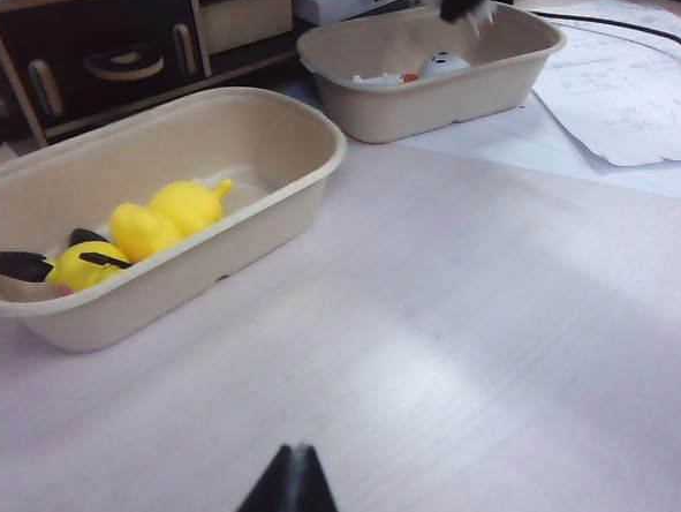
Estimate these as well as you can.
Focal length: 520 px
<question>Looking at this photo, is point (628, 156) or point (462, 299) farther from where the picture was taken?</question>
<answer>Of point (628, 156) and point (462, 299), the camera is farther from point (628, 156).</answer>
<question>For my depth test, please say which of point (622, 141) and point (619, 323) is the farther object.</question>
<answer>Of point (622, 141) and point (619, 323), the more distant from the viewpoint is point (622, 141).</answer>
<question>Between point (267, 142) and point (295, 352), which is nearer the lens?</question>
<answer>Comparing point (295, 352) with point (267, 142), the nearer to the camera is point (295, 352).</answer>
<question>How distant is point (628, 156) from point (622, 141)?</question>
<answer>Point (628, 156) lies at a distance from point (622, 141) of about 2.0 cm.</answer>
<question>Quick one: depth of point (115, 416)?</question>
<answer>The camera's distance to point (115, 416) comes out to 20.8 cm.</answer>
<question>Point (115, 416) is how far from point (462, 299)?</question>
<answer>The real-world distance between point (462, 299) and point (115, 416) is approximately 15.8 cm.</answer>
<question>how far is point (619, 323) from point (267, 142) in real life</question>
<answer>Point (619, 323) lies at a distance from point (267, 142) of about 21.5 cm.</answer>
